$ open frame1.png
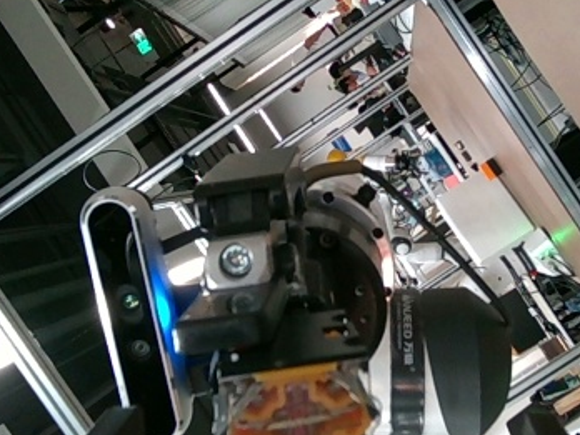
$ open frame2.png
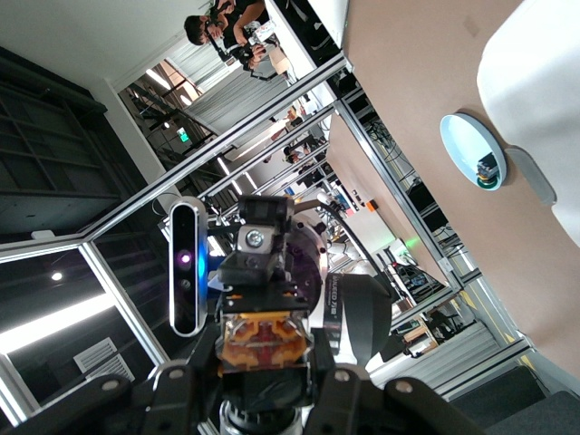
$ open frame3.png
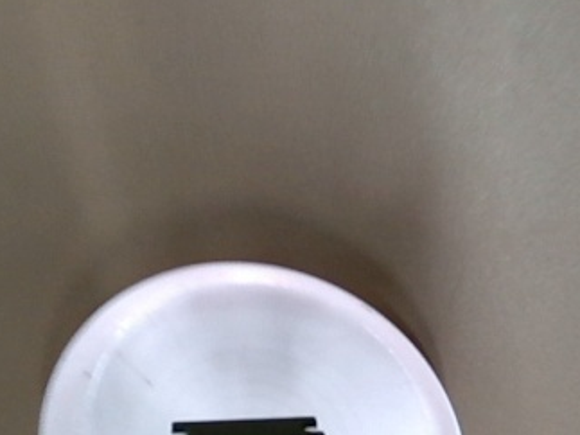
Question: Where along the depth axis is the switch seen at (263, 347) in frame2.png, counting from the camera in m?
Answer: About 0.134 metres

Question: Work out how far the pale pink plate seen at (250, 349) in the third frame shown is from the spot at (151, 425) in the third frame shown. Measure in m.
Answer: About 0.059 metres

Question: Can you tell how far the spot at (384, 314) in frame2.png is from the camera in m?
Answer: About 0.328 metres

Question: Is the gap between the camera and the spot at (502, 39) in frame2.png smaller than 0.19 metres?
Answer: No

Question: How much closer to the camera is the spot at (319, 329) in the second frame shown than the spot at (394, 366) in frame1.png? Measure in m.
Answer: 0.220 metres

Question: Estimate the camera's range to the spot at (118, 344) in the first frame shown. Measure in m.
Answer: About 0.298 metres

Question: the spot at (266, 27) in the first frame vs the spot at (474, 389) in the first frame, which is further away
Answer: The spot at (266, 27) in the first frame

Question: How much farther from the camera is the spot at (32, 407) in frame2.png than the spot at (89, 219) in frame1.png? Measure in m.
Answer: 0.616 metres

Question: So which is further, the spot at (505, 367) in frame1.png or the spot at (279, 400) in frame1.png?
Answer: The spot at (505, 367) in frame1.png

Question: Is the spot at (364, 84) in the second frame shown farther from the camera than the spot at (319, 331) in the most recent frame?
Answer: Yes

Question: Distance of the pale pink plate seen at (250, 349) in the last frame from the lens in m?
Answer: About 0.288 metres

